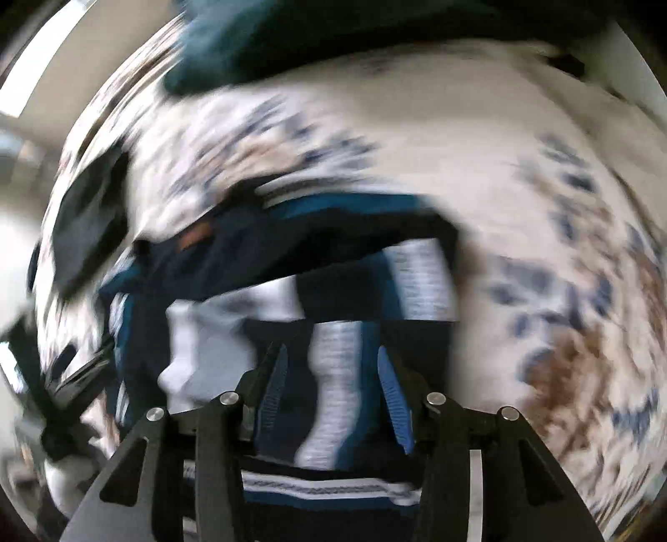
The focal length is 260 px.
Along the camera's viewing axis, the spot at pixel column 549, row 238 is 6.9 inches out.
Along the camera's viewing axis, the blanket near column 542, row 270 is 6.9 inches out.
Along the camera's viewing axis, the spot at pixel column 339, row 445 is 6.5 inches out.
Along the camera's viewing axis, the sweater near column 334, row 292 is 7.9 inches out.
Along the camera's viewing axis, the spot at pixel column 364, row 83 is 9.2 inches out.
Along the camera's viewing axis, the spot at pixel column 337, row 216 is 8.5 inches out.
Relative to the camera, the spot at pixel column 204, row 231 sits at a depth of 10.5 inches.
